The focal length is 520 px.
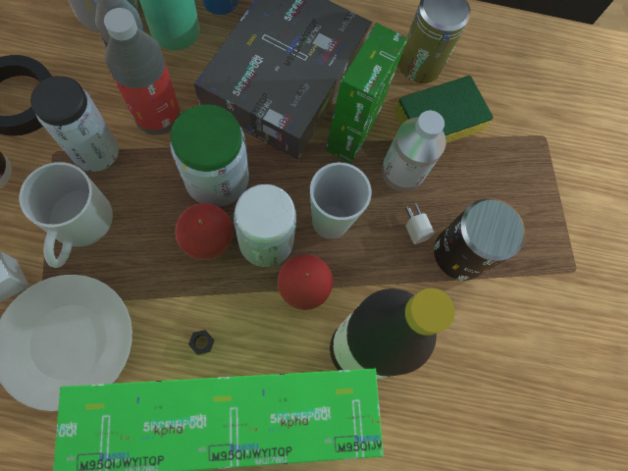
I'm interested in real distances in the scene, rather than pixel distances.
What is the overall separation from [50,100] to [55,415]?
13.81 inches

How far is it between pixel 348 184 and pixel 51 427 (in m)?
0.439

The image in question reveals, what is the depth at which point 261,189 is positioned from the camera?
563 mm

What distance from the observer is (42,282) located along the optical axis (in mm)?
610

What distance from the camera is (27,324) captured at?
60.6cm

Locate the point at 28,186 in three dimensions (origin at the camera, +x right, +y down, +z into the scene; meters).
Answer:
(-0.325, -0.055, 0.589)

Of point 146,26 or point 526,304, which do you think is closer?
point 526,304

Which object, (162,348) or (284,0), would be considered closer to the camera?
(162,348)

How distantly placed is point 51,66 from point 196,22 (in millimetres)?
210

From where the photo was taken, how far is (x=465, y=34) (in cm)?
78.8

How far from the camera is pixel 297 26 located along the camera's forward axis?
0.696 m

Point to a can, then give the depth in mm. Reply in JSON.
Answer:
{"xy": [433, 38], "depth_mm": 660}

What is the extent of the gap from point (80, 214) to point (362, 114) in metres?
0.335

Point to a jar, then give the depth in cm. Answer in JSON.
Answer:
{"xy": [75, 123], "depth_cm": 56.8}

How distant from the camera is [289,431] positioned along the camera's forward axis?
1.069 ft

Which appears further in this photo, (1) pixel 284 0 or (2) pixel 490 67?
(2) pixel 490 67

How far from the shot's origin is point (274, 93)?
66.3 cm

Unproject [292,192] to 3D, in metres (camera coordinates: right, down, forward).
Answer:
(-0.028, -0.057, 0.689)

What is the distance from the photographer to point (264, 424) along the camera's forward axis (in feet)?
1.069

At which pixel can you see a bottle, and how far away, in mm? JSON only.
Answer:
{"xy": [392, 332], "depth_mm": 407}
